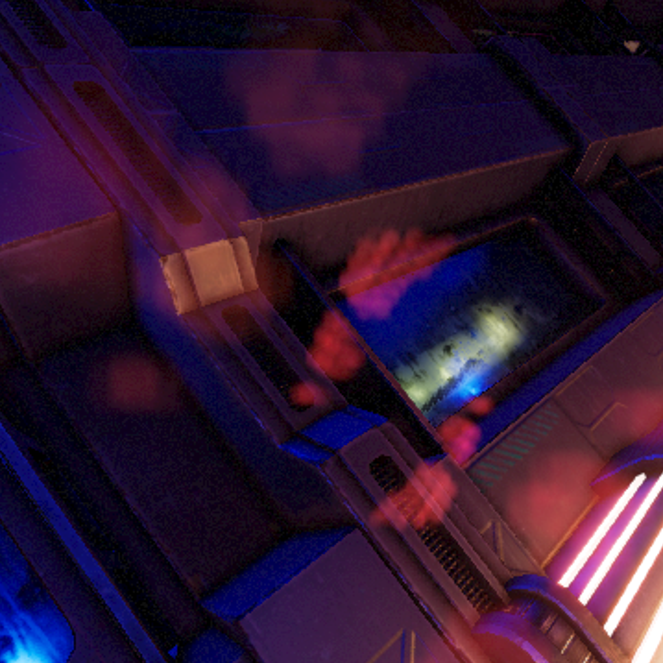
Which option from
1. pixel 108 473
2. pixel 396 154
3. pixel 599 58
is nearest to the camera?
pixel 108 473

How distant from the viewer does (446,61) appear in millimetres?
5635

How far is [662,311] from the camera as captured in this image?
4.76 m

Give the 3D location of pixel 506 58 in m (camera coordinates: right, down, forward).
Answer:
(1.82, -2.74, 6.20)

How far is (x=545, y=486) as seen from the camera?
120 inches

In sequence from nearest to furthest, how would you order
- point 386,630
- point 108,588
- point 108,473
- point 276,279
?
1. point 386,630
2. point 108,588
3. point 108,473
4. point 276,279

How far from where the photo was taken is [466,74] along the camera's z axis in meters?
5.68

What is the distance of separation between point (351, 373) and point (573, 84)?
189 inches

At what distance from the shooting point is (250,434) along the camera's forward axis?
2.41m

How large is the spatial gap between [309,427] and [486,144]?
3612 millimetres

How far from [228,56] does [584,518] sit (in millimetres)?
3592

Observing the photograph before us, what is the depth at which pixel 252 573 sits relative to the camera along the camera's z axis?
2.22 meters

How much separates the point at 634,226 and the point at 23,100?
19.9 feet

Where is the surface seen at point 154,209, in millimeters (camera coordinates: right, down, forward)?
(-674, -458, 2505)

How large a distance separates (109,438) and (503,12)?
877 centimetres

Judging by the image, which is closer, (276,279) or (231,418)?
(231,418)

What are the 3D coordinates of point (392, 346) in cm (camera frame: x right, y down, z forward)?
(45, 12, 422)

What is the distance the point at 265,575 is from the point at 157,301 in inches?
46.7

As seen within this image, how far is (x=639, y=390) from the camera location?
3948 millimetres

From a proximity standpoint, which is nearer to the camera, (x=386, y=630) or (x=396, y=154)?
(x=386, y=630)

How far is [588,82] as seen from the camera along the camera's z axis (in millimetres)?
7218

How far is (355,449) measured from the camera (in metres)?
2.19

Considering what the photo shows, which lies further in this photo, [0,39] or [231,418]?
[0,39]
